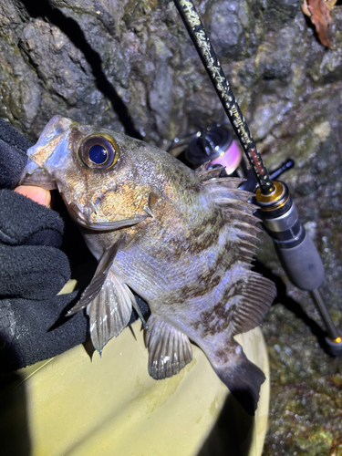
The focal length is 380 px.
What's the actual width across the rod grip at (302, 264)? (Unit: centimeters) ~2.3 centimeters.
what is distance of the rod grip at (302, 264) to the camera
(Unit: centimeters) ~23.5 centimeters.
